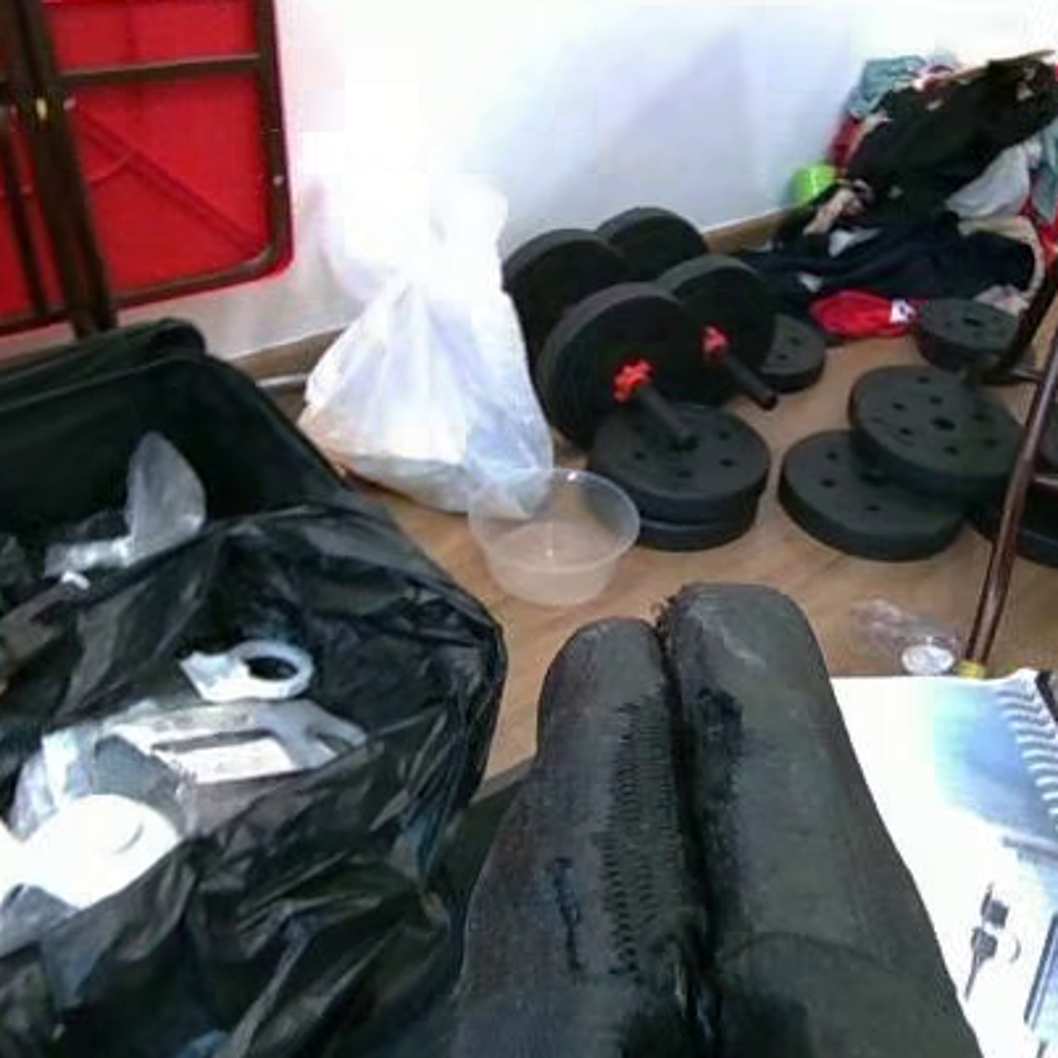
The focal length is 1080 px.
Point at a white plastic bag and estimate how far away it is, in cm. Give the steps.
Position in the image: (419, 401)
Opposite edges: (421, 502), (446, 176)
Size in the image = √((446 - 421)² + (502 - 176)²) = 327 px
Physical size ≈ 35.3 cm
Distance = focal length · physical size / size in the image = 1080 · 35.3 / 327 = 116.6 cm
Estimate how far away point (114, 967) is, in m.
0.551
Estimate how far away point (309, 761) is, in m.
0.720
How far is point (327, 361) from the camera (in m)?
1.129
